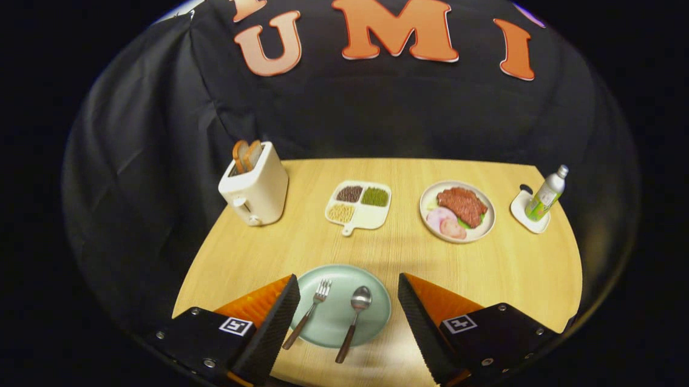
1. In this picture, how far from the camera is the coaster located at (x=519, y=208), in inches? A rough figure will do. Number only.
17
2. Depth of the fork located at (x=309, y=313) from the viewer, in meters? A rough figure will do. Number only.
0.32
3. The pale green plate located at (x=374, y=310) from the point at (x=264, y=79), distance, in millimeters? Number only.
870
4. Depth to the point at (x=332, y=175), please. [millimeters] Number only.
679
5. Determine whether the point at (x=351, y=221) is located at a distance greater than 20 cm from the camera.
yes
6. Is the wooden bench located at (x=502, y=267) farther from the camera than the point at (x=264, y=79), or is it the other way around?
point at (x=264, y=79)
